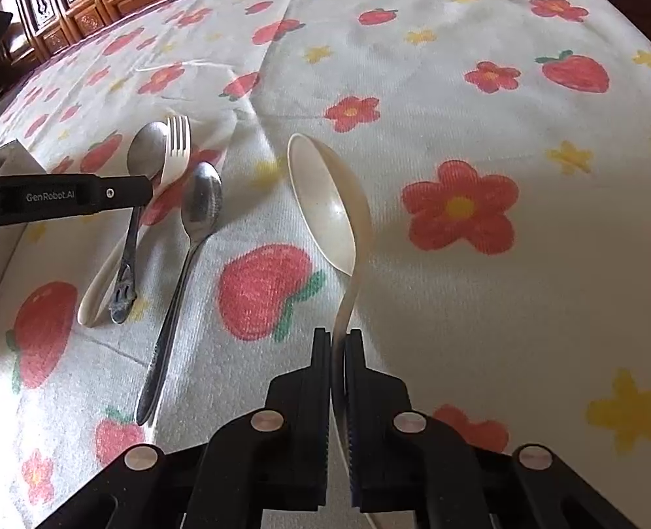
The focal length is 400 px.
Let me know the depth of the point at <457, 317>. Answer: about 151 millimeters
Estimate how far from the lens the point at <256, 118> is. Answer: about 259 millimeters
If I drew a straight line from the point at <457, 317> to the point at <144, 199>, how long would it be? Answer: about 189 millimeters
